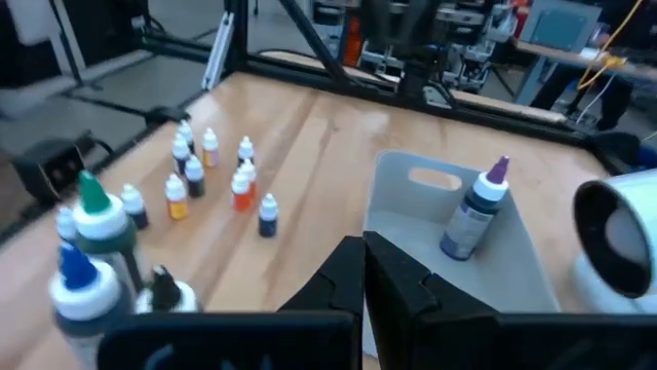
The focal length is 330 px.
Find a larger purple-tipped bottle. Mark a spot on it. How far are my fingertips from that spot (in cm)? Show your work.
Where the fingertips would meet: pixel (362, 243), depth ≈ 10.9 cm
Larger purple-tipped bottle: pixel (475, 212), depth ≈ 31.2 cm
Forward = object depth - fingertip depth = 31.2 - 10.9 = 20.3 cm
Right of the fingertips ≈ 12.6 cm
Down from the fingertips ≈ 0.5 cm
Distance = sqrt(forward^2 + right^2 + down^2) = sqrt(20.3^2 + 12.6^2 + 0.5^2) = 23.9 cm
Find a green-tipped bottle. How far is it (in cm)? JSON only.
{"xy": [106, 241], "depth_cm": 21.1}
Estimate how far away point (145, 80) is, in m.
2.46
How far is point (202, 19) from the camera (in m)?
3.08
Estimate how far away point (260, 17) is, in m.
3.35
